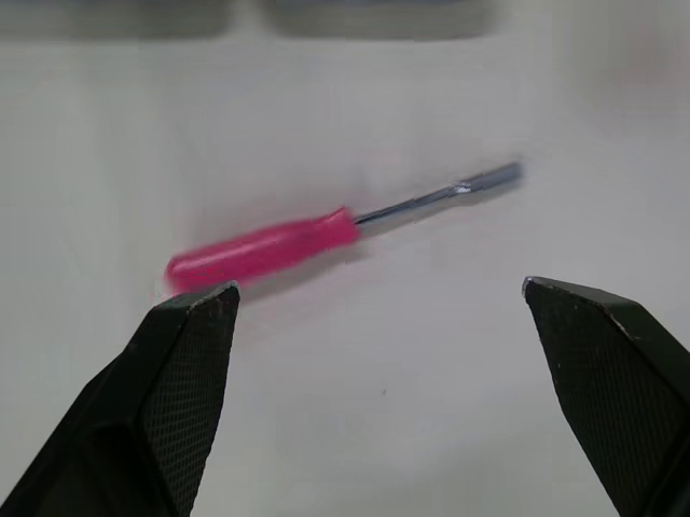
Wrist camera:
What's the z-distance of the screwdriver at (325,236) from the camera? Roughly 7.3 inches.
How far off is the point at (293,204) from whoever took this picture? Approximately 7.3 inches.
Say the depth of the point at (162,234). Approximately 7.0 inches.
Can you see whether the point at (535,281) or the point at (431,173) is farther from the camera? The farther one is the point at (431,173).
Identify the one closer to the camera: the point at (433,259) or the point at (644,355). The point at (644,355) is nearer the lens.
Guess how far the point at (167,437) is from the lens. 2.4 inches.
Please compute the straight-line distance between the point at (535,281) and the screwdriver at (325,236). About 4.1 inches.
